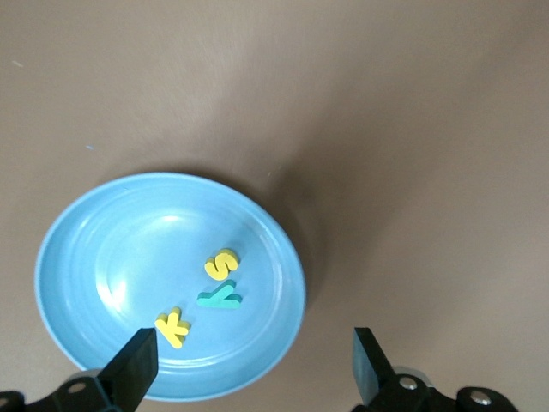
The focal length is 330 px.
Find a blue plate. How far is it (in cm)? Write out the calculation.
Position in the image: (77, 257)
Edge pixels: (48, 231), (294, 339)
Size in pixels = sqrt((294 - 48)^2 + (339 - 231)^2) = 269 px
Physical size: about 19.8 cm
Depth = focal length * physical size / size in pixels = 330 * 19.8 / 269 = 24.3 cm
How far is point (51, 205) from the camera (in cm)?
24.6
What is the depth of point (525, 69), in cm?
23.8
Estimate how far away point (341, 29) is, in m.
0.223
